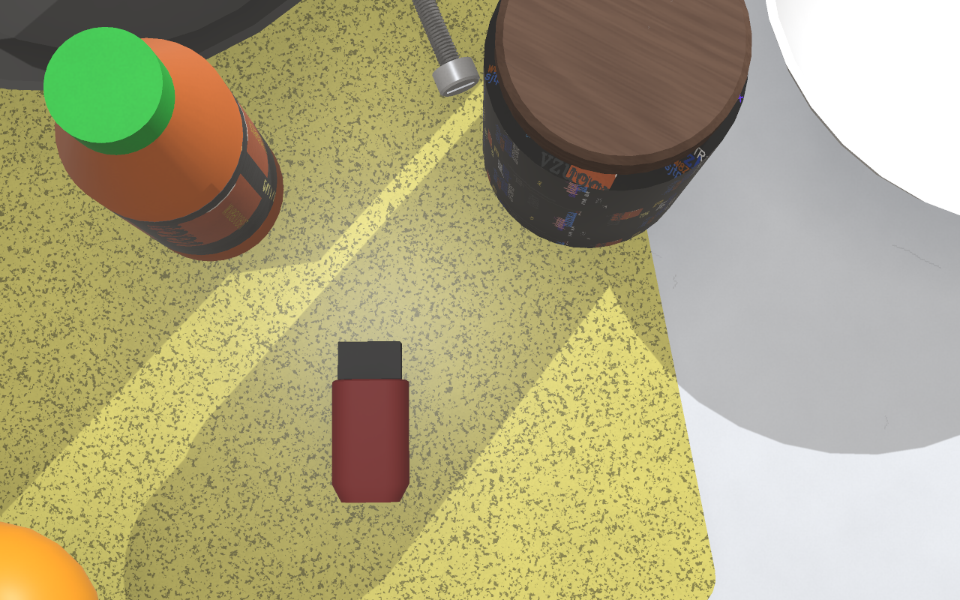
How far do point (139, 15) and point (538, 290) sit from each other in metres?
0.172

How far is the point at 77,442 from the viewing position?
17.16 inches

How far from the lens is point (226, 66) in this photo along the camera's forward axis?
1.482 feet

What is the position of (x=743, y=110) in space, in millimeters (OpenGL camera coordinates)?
(94, 68, -451)

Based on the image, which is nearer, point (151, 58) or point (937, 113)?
point (151, 58)

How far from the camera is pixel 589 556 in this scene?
43.2cm

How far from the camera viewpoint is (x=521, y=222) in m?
0.434

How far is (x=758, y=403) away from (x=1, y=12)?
0.301 meters

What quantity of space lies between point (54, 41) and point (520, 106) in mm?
208

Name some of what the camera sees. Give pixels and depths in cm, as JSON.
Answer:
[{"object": "bolt", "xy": [451, 65], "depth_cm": 43.6}, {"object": "plug", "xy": [370, 423], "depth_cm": 42.1}]

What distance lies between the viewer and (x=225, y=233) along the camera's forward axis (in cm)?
40.6

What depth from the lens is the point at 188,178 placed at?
348 millimetres

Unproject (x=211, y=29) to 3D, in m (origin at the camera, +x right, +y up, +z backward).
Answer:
(-0.093, 0.093, -0.436)

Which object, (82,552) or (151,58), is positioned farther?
(82,552)

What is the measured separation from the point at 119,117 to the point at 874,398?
270 mm

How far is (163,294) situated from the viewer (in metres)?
0.442

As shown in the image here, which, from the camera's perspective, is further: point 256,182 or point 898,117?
point 898,117

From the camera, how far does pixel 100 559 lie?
0.431m
